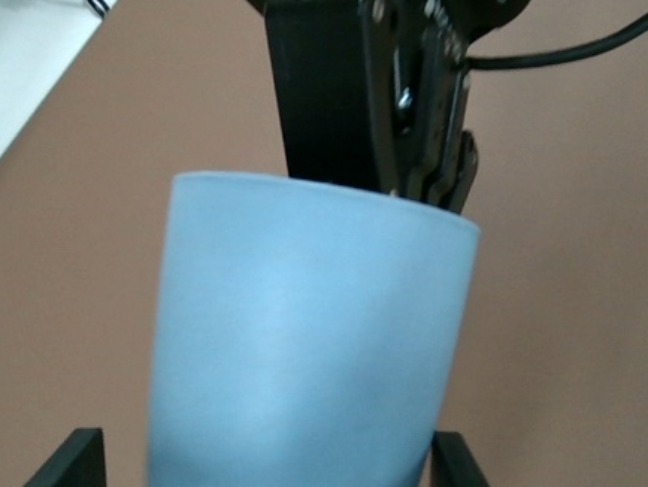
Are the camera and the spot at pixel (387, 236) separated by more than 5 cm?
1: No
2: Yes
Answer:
2
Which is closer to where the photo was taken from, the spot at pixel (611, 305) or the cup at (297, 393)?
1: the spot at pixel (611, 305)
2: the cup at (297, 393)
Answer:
2
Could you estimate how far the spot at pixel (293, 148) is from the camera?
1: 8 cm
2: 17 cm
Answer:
2
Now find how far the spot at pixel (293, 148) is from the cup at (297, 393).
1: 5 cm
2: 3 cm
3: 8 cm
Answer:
3
